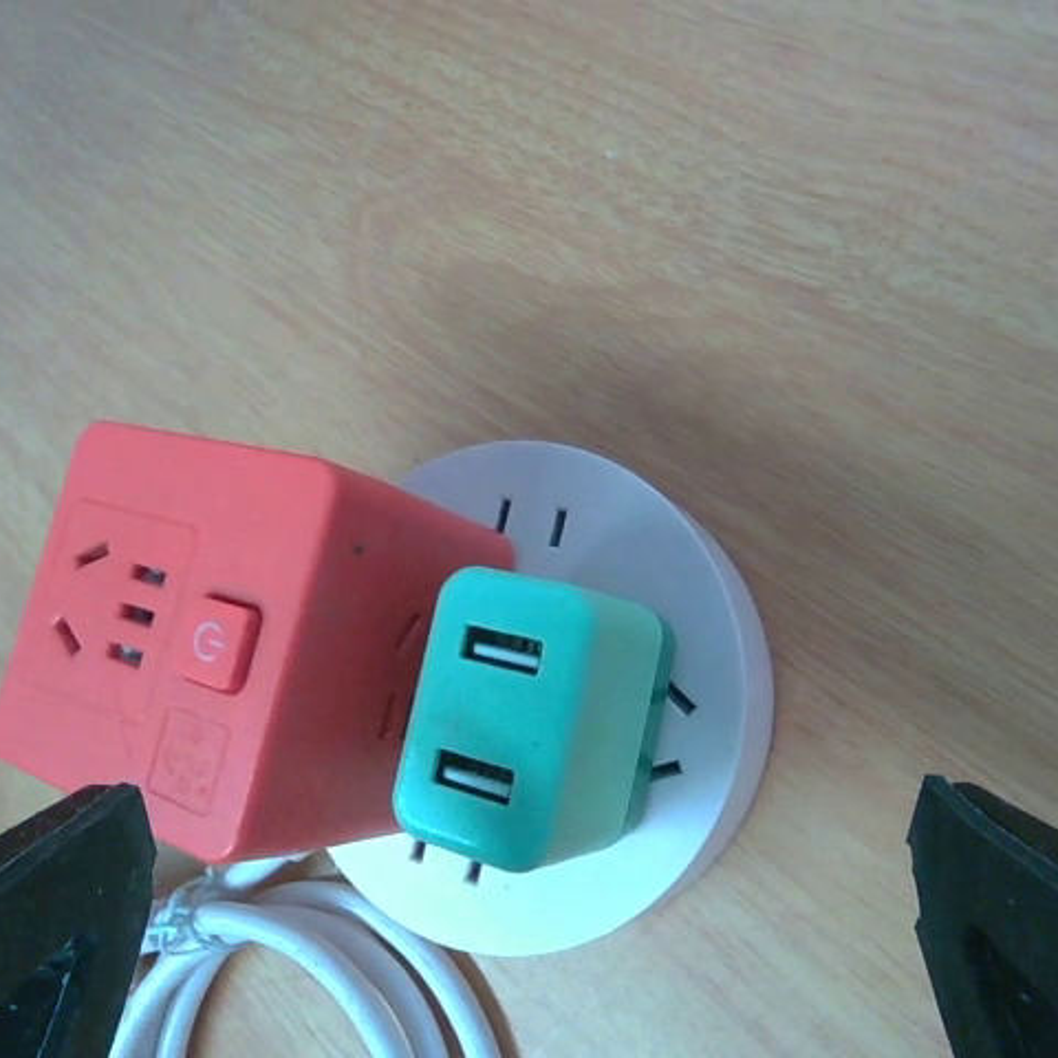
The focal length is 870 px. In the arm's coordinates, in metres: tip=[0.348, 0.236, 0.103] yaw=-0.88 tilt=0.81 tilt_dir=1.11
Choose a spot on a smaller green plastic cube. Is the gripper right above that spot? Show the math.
Smaller green plastic cube: pixel (530, 717)
Going straight down, the gripper lands at: (624, 813)
Error right in the image ≈ -0.007 m
Error up in the image ≈ 0.014 m
Image right, in the arm's axes = (cos(yaw), sin(yaw)) = (cos(-0.88), sin(-0.88)) = (0.637, -0.771)
Image up, in the arm's axes = (-sin(yaw), cos(yaw)) = (0.771, 0.637)
Move = error right × image right + error up × image up = -0.007 × (0.637, -0.771) + 0.014 × (0.771, 0.637) = (0.006, 0.014) m
New position = tip + move = (0.348, 0.236) + (0.006, 0.014) = (0.354, 0.250) m
Length of the move = √(0.006² + 0.014²) = 0.015 m
Lined up (within 0.02 m)? 0.015 < 0.02, so yes
